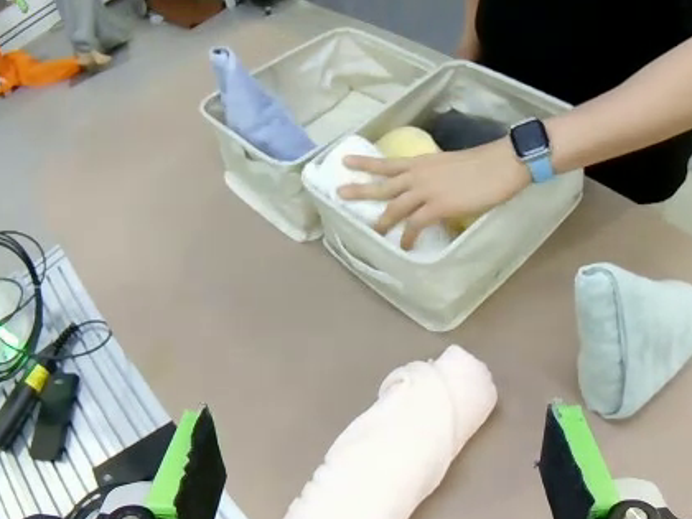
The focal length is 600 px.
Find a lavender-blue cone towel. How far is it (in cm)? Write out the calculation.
Location: (252, 109)
Edge pixels: (233, 131), (271, 92)
Apparent span = √((271 - 233)² + (131 - 92)²) = 54 px
Real span ≈ 7.3 cm
Distance from the camera = focal length · real span / apparent span = 600 · 7.3 / 54 = 81.1 cm
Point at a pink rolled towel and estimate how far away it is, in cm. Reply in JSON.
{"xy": [394, 462], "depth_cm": 49.9}
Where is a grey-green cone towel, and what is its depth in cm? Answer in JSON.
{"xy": [636, 333], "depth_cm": 48.1}
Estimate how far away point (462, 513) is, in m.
0.53
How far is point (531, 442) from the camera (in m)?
0.56
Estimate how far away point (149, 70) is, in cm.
292.2
